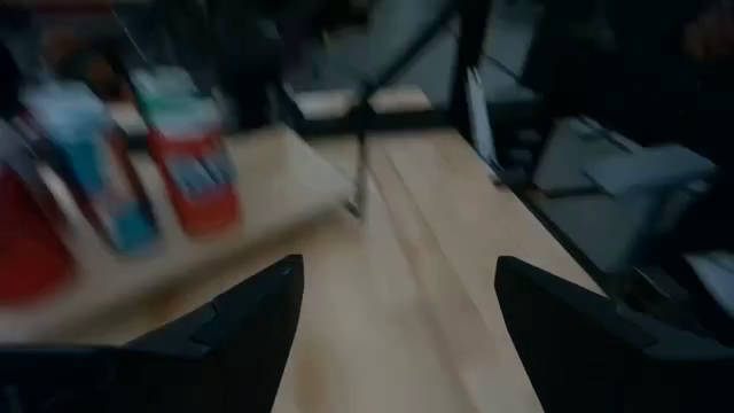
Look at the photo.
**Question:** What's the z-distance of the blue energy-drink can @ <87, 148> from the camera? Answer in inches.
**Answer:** 11.5

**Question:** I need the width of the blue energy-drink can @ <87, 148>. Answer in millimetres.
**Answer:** 57

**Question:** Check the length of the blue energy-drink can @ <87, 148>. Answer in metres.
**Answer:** 0.175

